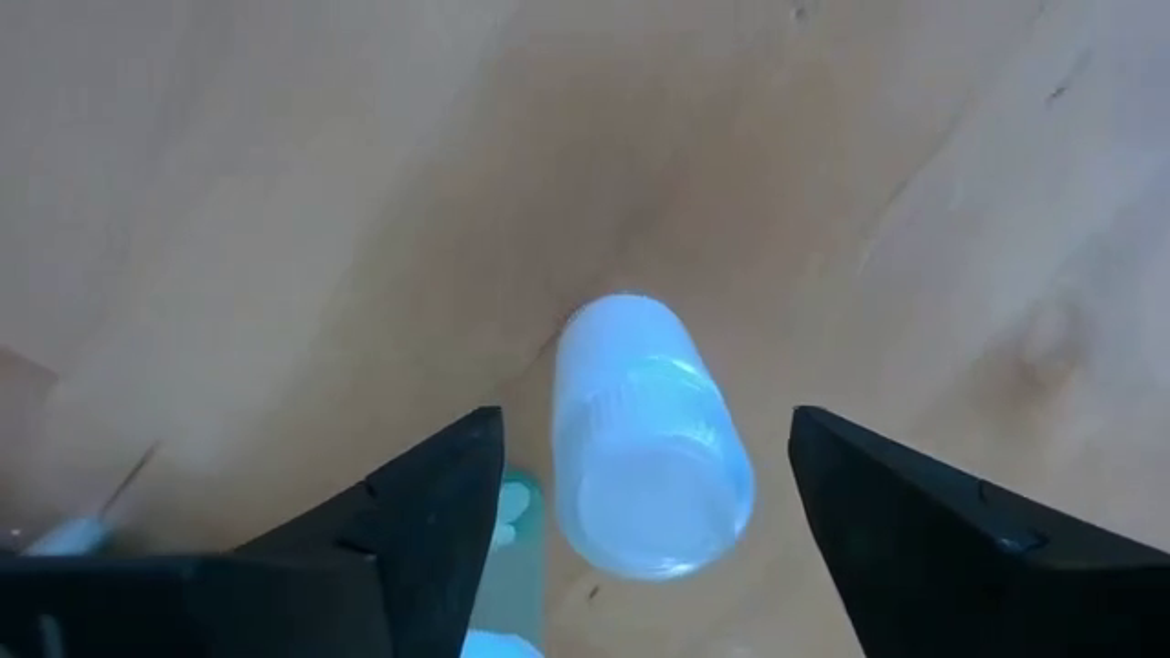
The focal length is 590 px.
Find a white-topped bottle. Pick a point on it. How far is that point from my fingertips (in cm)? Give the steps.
Where the fingertips would meet: pixel (645, 438), depth ≈ 11.0 cm
White-topped bottle: pixel (655, 483), depth ≈ 8.9 cm
Forward = object depth − fingertip depth = 8.9 − 11.0 = -2.1 cm
Right of the fingertips ≈ 0.0 cm
Down from the fingertips ≈ 0.3 cm
Distance = √(forward² + right² + down²) = √((-2.1)² + 0.0² + 0.3²) = 2.1 cm
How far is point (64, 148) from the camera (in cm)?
12.8
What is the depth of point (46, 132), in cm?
12.6
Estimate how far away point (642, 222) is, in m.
0.14
